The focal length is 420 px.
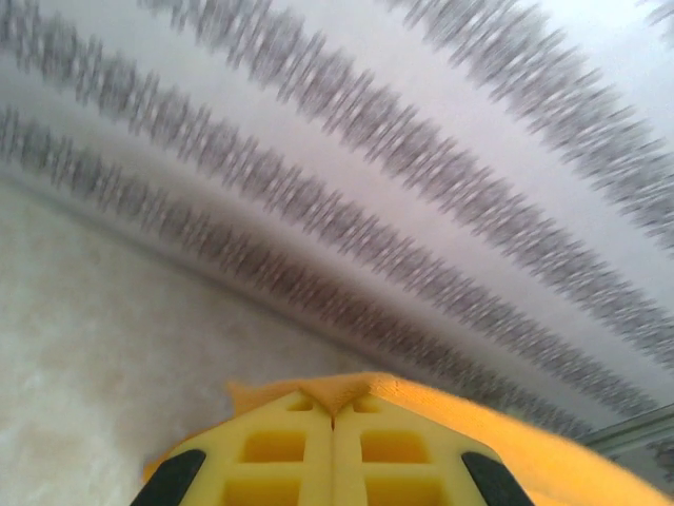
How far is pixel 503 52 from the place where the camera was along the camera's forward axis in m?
0.400

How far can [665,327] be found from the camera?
0.642 metres

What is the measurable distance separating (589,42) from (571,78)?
1.32 inches

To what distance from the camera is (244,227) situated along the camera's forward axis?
558 millimetres

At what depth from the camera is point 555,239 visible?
546 mm

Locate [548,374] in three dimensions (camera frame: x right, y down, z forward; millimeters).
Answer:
(392, 212, 739)

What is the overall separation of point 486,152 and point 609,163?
143 millimetres

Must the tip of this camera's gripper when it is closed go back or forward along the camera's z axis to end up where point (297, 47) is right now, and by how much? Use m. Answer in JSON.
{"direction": "forward", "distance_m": 0.315}

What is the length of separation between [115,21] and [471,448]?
482 mm

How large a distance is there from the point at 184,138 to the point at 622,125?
48.5 centimetres

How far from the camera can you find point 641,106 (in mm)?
427

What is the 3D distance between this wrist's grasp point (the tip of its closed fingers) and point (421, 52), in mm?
400

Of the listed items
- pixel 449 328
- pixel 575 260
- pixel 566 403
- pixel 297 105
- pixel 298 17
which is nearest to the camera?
pixel 298 17

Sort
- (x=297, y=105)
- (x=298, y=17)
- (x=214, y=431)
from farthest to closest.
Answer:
(x=297, y=105) → (x=298, y=17) → (x=214, y=431)

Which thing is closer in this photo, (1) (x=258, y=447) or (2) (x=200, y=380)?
(1) (x=258, y=447)

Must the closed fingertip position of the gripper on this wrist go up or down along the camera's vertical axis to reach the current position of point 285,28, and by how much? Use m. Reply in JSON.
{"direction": "up", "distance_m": 0.254}

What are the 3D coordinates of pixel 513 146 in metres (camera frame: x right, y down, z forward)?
(0.206, -0.124, 0.464)

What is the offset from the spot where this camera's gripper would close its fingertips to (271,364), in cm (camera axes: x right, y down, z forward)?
(-8.6, 12.1, 50.6)

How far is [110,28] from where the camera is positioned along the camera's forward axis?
0.404 m

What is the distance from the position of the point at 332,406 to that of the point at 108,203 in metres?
0.556

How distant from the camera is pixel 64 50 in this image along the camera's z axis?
41.8 cm

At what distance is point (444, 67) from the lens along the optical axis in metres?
0.414

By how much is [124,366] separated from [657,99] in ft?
2.117

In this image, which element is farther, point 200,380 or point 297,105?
point 200,380

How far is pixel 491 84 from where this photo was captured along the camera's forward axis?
1.382 ft

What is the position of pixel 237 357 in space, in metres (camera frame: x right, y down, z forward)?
(-0.128, 0.140, 0.573)
